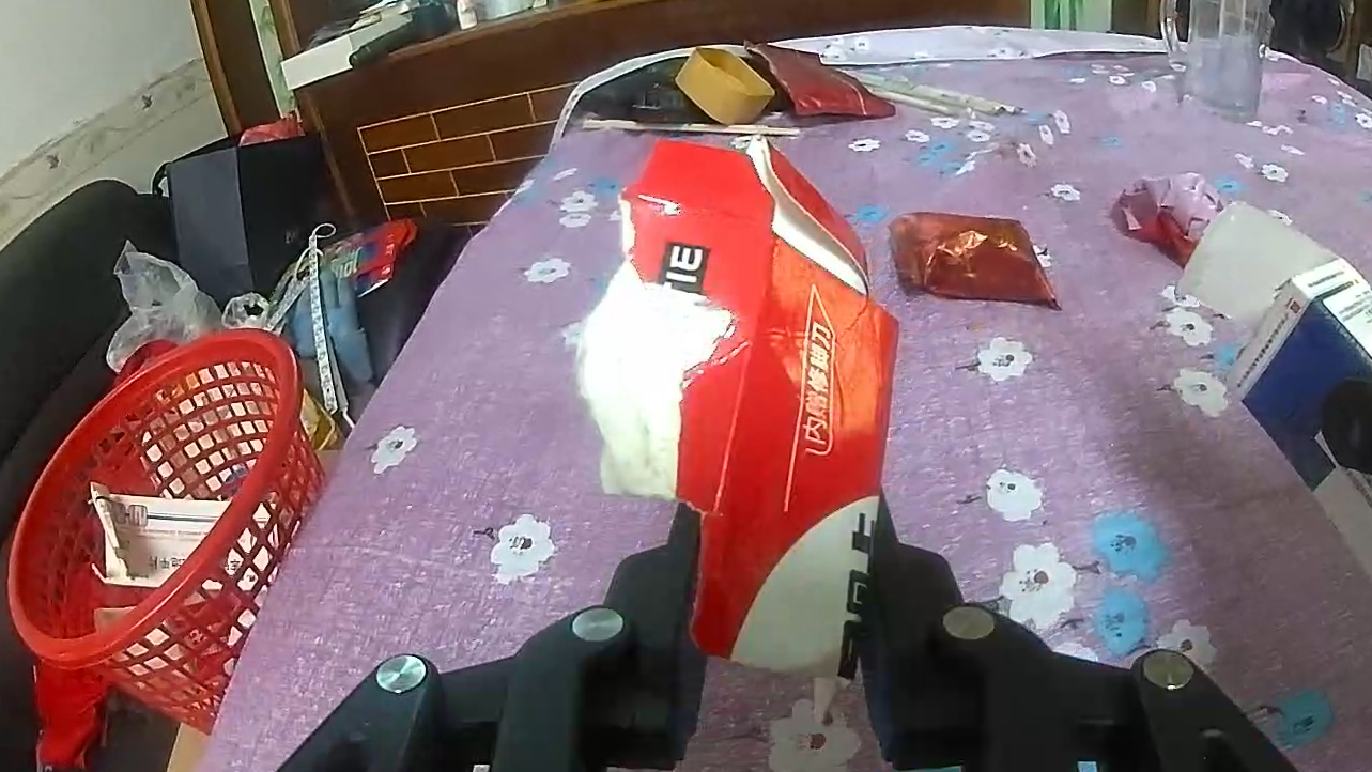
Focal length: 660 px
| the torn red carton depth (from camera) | 8.7 centimetres |
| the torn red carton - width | 4.5 centimetres |
